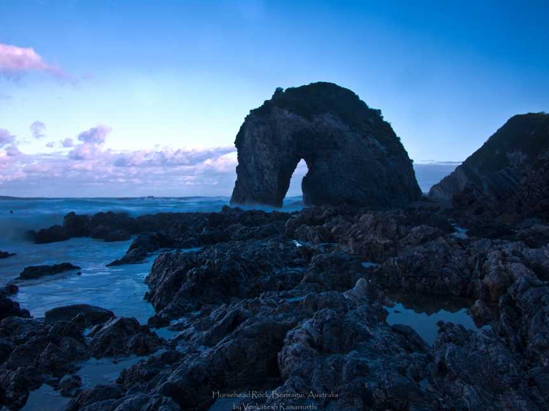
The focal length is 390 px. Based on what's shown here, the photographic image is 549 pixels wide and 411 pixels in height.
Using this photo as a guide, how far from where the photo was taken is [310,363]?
4.10 meters

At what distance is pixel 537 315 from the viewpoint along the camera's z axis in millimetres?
5063

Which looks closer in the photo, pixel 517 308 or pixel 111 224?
pixel 517 308

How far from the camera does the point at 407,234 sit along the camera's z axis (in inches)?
491

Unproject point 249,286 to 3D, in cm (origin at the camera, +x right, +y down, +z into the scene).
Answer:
(-56, 179, 853)

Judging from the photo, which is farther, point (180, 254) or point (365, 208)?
point (365, 208)

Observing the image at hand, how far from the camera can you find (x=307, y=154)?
4065 centimetres

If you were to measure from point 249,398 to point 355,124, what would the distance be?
40.3m

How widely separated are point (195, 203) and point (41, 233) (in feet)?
128

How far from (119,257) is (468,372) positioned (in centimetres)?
1345

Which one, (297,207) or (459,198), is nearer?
(459,198)

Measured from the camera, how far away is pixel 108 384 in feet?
14.5

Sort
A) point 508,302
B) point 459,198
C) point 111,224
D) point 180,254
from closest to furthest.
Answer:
point 508,302, point 180,254, point 111,224, point 459,198

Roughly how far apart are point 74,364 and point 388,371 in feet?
13.5

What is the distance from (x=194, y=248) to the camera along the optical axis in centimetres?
1565

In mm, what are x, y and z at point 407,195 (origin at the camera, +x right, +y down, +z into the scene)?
(14002, -1082, 40728)

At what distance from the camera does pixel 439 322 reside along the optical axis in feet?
19.8

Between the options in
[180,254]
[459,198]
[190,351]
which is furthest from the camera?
[459,198]

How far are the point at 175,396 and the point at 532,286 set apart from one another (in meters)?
5.54

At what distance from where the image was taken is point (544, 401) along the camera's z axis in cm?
347

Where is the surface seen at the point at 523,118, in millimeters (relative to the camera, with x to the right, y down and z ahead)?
(37027, -12932, 57355)

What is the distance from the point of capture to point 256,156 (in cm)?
4310

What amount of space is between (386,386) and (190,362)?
7.14 ft
